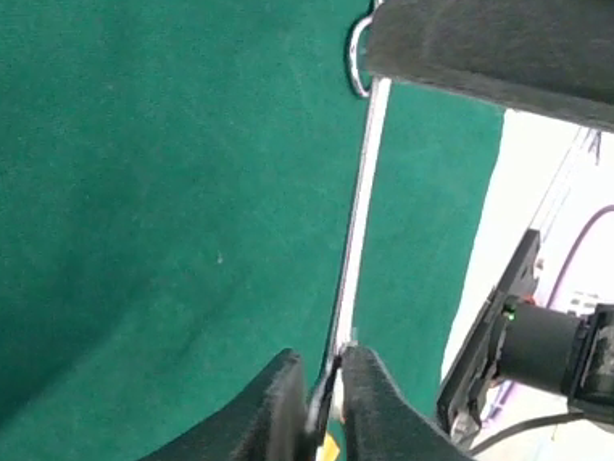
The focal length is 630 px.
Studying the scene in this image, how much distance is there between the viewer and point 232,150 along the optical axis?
0.186 metres

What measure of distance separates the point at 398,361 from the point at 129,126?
0.216m

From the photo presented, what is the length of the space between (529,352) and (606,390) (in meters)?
0.067

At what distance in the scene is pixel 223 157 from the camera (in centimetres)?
18.3

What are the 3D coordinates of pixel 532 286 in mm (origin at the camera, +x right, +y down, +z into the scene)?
(204, 50, 555)

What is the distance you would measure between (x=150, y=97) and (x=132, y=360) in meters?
0.067

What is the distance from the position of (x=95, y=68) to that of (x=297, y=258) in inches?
4.04

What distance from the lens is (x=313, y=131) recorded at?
21.8 cm

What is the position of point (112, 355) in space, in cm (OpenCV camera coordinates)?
(-4.9, 3.2, 16.1)

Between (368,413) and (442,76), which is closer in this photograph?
(368,413)

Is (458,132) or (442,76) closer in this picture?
(442,76)

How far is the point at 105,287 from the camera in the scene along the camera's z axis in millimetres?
156

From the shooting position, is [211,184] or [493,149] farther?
[493,149]

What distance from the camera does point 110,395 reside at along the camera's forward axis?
16.3cm

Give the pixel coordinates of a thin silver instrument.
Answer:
[365,179]

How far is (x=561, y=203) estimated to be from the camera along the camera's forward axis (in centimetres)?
60.7

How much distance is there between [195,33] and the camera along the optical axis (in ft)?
0.543

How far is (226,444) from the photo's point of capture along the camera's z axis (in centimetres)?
8.6
